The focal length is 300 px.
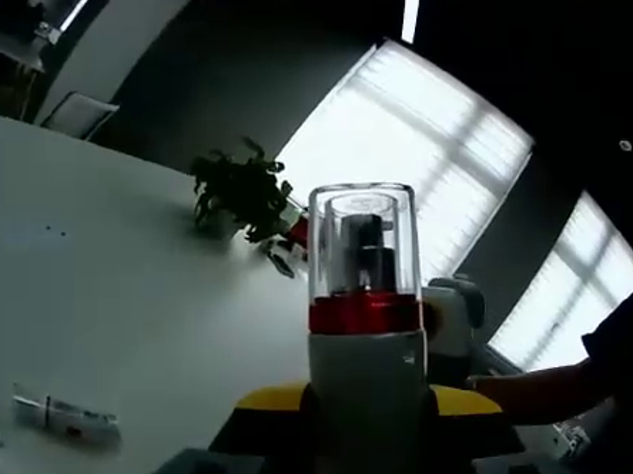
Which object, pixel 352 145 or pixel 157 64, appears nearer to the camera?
pixel 352 145

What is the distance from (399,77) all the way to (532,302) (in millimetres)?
2410

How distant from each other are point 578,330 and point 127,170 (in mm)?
3648

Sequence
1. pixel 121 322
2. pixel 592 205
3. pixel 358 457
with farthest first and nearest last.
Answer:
pixel 592 205 → pixel 121 322 → pixel 358 457

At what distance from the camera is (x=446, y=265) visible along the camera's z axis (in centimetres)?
234.8

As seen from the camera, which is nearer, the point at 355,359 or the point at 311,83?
the point at 355,359

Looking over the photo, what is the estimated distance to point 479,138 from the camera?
2.293m

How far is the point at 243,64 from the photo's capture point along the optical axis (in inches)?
101.93

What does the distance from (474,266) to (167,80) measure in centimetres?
361.0

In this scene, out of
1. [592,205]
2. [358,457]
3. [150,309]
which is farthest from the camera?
[592,205]

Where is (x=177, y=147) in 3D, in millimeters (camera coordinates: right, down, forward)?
(-1406, -897, 2694)

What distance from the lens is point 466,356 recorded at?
17.3cm

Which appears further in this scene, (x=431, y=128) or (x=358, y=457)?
(x=431, y=128)

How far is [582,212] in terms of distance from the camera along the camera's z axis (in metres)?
2.034

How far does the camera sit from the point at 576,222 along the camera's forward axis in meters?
2.052

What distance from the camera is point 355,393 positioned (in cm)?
8.3

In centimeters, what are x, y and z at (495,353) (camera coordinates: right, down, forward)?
(156.8, 103.8, 218.0)

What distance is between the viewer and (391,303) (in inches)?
3.50

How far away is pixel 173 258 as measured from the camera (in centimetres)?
67.8

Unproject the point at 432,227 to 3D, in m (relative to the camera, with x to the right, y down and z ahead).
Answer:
(0.963, -0.090, 2.377)

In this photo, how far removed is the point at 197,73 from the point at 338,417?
3.392 meters

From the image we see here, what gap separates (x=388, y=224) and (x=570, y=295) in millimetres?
3128

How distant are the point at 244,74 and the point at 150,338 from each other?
283.2 cm
